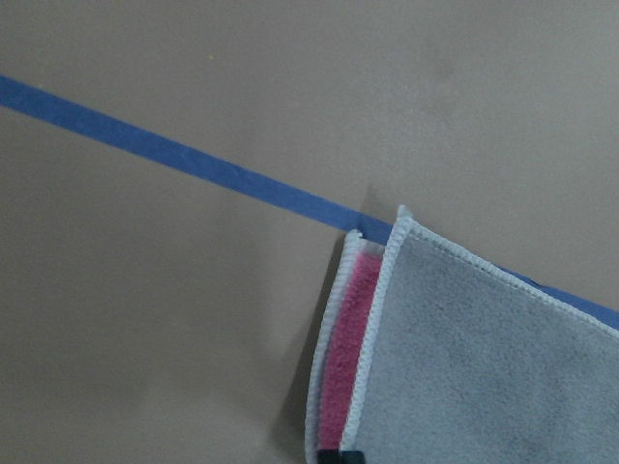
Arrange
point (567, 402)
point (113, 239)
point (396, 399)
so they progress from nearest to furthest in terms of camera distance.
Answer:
point (113, 239)
point (396, 399)
point (567, 402)

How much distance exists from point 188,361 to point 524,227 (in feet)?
0.575

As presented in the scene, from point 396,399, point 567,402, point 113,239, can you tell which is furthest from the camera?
point 567,402

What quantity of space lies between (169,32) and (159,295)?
10.1 cm

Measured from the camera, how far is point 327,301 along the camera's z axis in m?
0.191

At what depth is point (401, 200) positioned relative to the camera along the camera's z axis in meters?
0.206

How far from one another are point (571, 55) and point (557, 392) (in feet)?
0.596

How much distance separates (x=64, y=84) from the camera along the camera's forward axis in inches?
6.28

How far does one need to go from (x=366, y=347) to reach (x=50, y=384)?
0.117m

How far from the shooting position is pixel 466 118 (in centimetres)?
22.1

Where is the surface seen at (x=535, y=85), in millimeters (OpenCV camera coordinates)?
(120, -79, 239)

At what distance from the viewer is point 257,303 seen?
0.592 ft

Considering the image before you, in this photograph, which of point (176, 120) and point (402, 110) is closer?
point (176, 120)

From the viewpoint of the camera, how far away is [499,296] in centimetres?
20.7

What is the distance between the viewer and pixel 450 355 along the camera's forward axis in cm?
20.0

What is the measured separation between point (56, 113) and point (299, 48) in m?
0.099

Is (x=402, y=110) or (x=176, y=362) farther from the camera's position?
(x=402, y=110)

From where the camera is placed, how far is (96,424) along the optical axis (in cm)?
15.8

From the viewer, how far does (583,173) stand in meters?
0.248

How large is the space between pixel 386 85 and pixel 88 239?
0.465ft

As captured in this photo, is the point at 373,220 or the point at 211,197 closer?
the point at 211,197

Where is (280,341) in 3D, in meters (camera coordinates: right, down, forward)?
(-0.012, 0.044, 0.183)

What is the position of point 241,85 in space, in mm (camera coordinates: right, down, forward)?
(-28, -60, 182)
